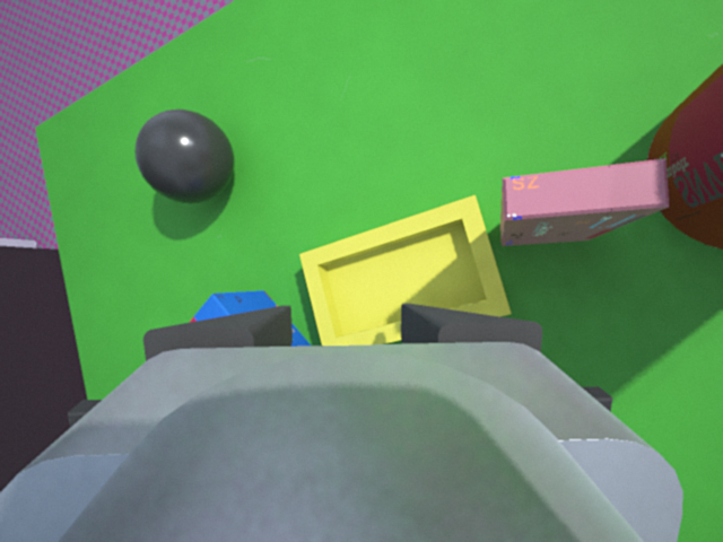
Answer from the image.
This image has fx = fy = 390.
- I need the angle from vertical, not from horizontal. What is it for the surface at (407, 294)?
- about 90°
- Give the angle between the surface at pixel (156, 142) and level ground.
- about 9°
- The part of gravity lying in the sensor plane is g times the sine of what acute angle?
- about 19°
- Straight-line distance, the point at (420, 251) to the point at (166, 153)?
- about 0.13m
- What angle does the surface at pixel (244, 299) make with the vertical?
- about 0°
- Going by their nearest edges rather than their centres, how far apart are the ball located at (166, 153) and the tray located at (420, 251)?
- about 0.06m
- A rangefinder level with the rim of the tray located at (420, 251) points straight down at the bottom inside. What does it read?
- about 0.01m
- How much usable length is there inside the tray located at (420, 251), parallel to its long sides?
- about 0.07m
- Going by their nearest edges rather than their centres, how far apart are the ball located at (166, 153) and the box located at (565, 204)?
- about 0.14m
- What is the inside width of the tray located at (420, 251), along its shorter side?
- about 0.04m
